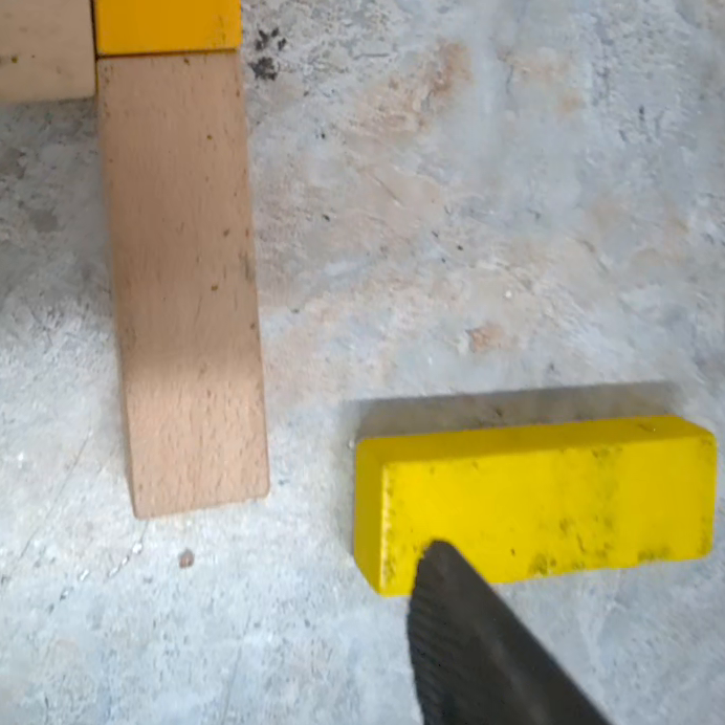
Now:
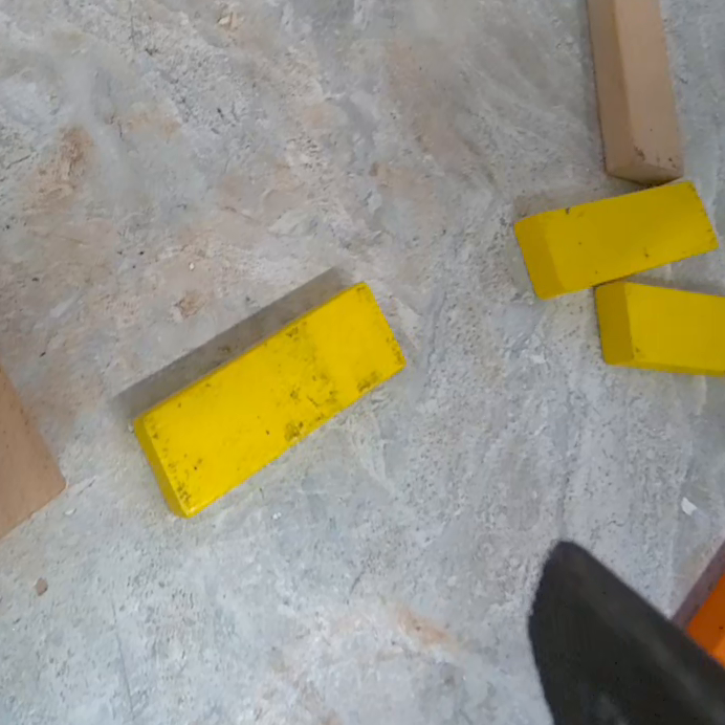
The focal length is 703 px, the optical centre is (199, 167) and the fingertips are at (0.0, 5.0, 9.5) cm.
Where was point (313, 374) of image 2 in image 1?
[598, 514]
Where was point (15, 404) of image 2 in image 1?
[255, 374]
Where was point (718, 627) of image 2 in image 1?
out of view
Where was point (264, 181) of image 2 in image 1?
[647, 232]
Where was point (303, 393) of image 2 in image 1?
[575, 529]
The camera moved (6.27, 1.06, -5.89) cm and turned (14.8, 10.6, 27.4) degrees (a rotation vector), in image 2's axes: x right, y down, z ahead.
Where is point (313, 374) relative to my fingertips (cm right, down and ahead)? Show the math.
In image 1: (598, 514)
Lens distortion: small
Without the rotation = (598, 514) rotated by (-14.8, -10.6, -27.4) degrees = (638, 500)
Parallax in x = 638 - 313 = 325 px
Pixels from centre = 638 - 199 = 439 px
Depth = (focal length × move right - pixels from centre × move ahead) / parallax = (703 × 6.27 - 439 × (-5.89)) / 325 = (4407.81 - (-2585.71)) / 325 = 6993.52 / 325 = 21.5 cm
Right of the camera ≈ 3.5 cm
Down from the camera ≈ 5.9 cm
From the fingertips = (right, down, depth) - fingertips = (3.5, 5.9, 21.5) - (0.0, 5.0, 9.5) = (3.5, 0.9, 12.0) cm
Between the fingers? no
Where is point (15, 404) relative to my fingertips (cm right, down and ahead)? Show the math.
In image 1: (255, 374)
Lens distortion: small
Without the rotation = (255, 374) rotated by (-14.8, -10.6, -27.4) degrees = (272, 557)
Parallax in x = 272 - 15 = 257 px
Pixels from centre = 272 - 199 = 73 px
Depth = (focal length × move right - pixels from centre × move ahead) / parallax = (703 × 6.27 - 73 × (-5.89)) / 257 = (4407.81 - (-429.97)) / 257 = 4837.78 / 257 = 18.8 cm
Right of the camera ≈ -4.9 cm
Down from the camera ≈ 5.9 cm
From the fingertips = (right, down, depth) - fingertips = (-4.9, 5.9, 18.8) - (0.0, 5.0, 9.5) = (-4.9, 0.9, 9.3) cm
Between the fingers? no
